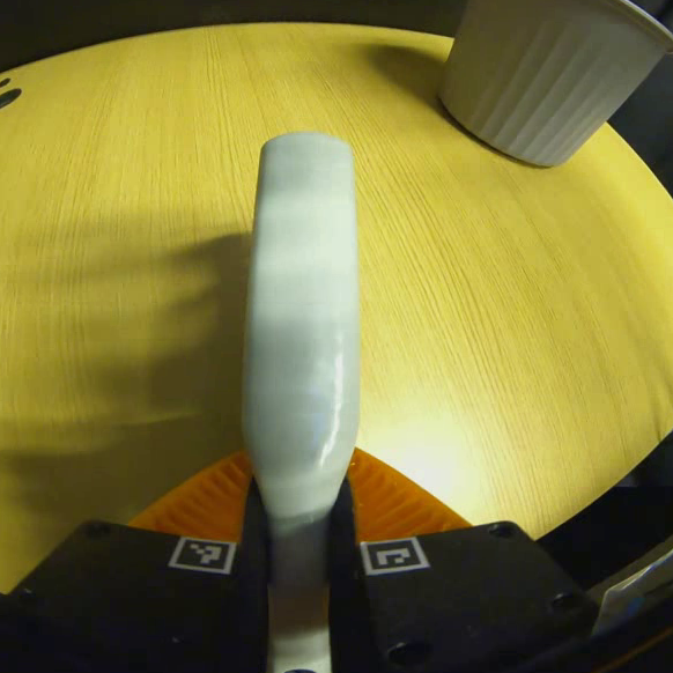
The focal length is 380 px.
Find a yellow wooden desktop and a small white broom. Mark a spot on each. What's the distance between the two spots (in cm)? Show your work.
Yellow wooden desktop: pixel (52, 296), depth ≈ 19.8 cm
Small white broom: pixel (302, 309), depth ≈ 10.6 cm
Gap across the image ≈ 15.0 cm
Depth gap = 19.8 − 10.6 = 9.2 cm
Straight-line distance = √(gap across the image² + depth gap²) = √(15.0² + 9.2²) = 17.6 cm
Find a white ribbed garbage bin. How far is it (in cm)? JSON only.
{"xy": [548, 57], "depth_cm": 18.5}
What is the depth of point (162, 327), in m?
0.20
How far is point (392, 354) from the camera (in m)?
0.20
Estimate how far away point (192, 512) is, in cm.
8.7
